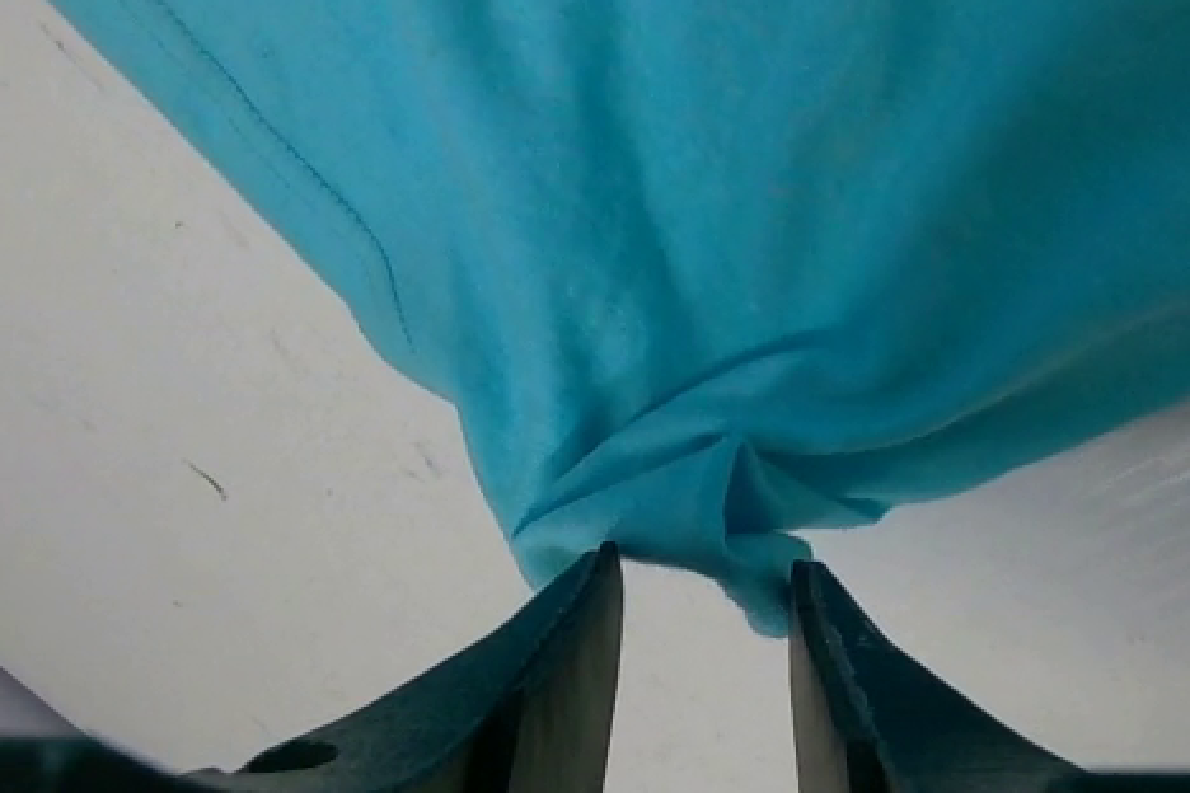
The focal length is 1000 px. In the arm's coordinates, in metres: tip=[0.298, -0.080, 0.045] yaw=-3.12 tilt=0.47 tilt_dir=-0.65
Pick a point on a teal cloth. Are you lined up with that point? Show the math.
Teal cloth: at (825, 148)
Where the gripper would land: (735, 532)
Error right in the picture: about 0.006 m
Error up in the picture: about 0.056 m
Picture right, in the arm's axes = (cos(yaw), sin(yaw)) = (cos(-3.12), sin(-3.12)) = (-1.000, -0.022)
Picture up, in the arm's axes = (-sin(yaw), cos(yaw)) = (0.022, -1.000)
Move = error right * picture right + error up * picture up = 0.006 * (-1.000, -0.022) + 0.056 * (0.022, -1.000) = (-0.005, -0.056) m
Goal = tip + move = (0.298, -0.080) + (-0.005, -0.056) = (0.293, -0.136) m
Distance to move = sqrt((-0.005)^2 + (-0.056)^2) = 0.056 m
Lined up (within 0.02 m)? 0.056 >= 0.02, so no
